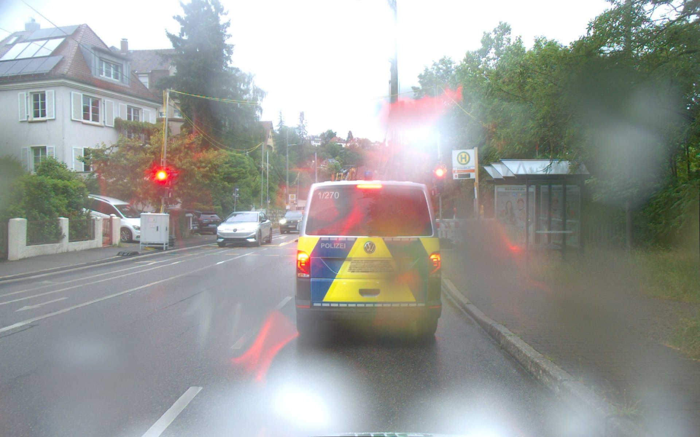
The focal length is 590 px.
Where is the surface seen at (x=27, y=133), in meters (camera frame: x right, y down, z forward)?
(-19.09, -4.54, 34.28)

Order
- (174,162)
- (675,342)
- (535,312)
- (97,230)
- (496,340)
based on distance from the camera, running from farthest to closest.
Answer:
(174,162) > (97,230) > (535,312) > (496,340) > (675,342)

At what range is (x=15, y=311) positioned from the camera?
29.3 ft

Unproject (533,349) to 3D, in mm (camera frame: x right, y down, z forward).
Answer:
(1912, 1379, 6336)

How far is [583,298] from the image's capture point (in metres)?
10.2

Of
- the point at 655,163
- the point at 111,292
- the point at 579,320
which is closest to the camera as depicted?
the point at 579,320

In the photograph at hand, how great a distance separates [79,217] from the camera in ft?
69.1

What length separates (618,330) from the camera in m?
7.25

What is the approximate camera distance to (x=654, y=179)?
67.7 feet

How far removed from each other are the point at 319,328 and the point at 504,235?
1328 centimetres

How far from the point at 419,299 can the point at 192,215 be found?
1157 inches

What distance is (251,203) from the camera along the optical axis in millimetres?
45066

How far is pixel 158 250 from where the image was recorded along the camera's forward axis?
72.3 ft

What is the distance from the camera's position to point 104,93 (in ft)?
119

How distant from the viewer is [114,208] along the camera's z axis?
87.6ft

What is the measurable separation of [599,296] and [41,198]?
16.7m

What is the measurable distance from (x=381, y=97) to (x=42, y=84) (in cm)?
2193

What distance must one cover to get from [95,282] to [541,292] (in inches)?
360

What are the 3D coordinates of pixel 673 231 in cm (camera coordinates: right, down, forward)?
(987, 49, 1831)

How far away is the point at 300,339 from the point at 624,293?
665cm

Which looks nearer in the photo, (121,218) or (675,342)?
(675,342)

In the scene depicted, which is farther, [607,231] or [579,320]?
[607,231]

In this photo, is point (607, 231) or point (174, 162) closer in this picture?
point (607, 231)
